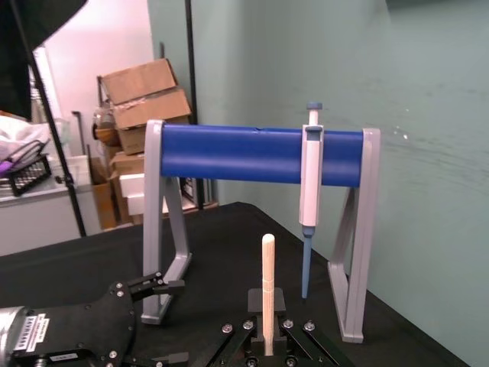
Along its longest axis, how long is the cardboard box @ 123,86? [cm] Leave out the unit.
35.3
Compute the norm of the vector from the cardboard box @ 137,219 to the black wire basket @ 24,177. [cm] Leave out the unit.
69.8
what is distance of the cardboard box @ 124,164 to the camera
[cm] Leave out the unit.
160.0
